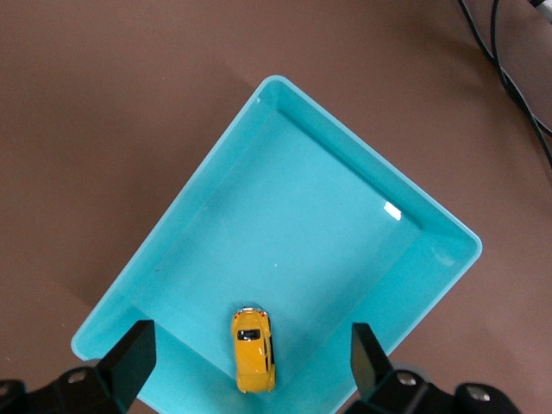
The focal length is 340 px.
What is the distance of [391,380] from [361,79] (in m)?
0.33

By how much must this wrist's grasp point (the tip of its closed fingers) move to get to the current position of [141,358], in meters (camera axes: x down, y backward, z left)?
(0.001, 0.029, 0.045)

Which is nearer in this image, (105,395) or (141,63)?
(105,395)

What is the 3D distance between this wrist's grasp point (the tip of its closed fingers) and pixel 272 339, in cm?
26.7

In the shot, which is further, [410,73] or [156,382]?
[410,73]

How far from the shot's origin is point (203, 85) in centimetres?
37.1

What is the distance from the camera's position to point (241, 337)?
1.244ft

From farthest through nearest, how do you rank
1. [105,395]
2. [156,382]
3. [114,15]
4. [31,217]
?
[31,217], [114,15], [156,382], [105,395]

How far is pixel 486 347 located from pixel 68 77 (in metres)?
0.59

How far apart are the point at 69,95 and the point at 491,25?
1.531 feet

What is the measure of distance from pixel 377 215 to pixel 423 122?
0.12 m

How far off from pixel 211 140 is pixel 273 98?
9.2cm

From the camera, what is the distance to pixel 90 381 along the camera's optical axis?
104 millimetres

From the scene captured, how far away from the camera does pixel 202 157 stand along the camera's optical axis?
382mm

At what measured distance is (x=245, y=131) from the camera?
0.33m

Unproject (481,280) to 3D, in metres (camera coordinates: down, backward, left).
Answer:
(0.087, -0.398, -0.245)

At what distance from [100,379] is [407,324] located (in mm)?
265

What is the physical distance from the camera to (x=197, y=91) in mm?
372

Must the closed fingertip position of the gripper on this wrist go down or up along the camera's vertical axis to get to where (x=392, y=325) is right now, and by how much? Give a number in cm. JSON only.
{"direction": "down", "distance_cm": 5.2}

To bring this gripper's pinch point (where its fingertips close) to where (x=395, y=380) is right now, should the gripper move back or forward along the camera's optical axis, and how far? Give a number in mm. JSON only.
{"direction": "back", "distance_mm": 61}

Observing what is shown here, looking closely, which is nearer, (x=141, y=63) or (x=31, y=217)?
(x=141, y=63)

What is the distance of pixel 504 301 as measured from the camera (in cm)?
40.1

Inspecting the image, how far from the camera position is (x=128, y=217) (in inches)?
15.49

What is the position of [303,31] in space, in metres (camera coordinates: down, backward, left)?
(-0.193, -0.362, -0.027)

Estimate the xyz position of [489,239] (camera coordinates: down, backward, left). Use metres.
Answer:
(0.037, -0.391, -0.250)

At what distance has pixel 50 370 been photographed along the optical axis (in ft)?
1.39

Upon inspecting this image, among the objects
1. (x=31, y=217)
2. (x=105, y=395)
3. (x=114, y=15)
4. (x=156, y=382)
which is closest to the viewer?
(x=105, y=395)
